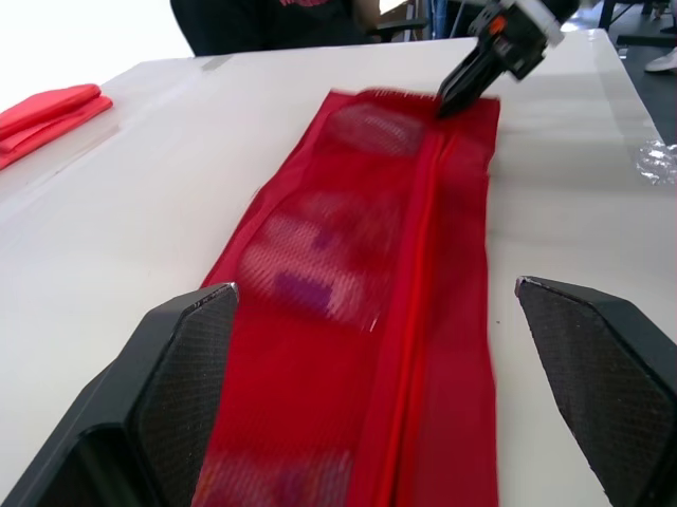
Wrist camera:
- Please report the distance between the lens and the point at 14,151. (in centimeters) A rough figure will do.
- 50 centimeters
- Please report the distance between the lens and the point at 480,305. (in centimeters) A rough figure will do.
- 22 centimeters
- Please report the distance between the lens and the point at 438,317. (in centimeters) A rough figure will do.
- 21 centimeters
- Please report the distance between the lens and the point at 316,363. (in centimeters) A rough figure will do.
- 19 centimeters
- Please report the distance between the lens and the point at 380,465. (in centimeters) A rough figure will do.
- 16 centimeters
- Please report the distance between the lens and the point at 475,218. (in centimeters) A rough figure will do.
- 27 centimeters
